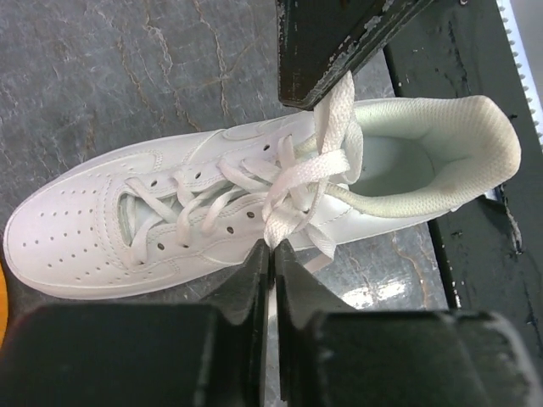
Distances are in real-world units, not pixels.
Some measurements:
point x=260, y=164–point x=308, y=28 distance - 6.7 centimetres.
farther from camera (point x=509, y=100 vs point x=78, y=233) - Point x=509, y=100.
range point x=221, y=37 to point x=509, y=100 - 25.2 centimetres.
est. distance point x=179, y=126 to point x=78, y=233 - 11.0 centimetres.
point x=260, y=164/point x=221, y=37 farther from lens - Point x=221, y=37.
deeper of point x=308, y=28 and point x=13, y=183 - Point x=13, y=183.
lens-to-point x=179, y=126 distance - 25.2 centimetres.
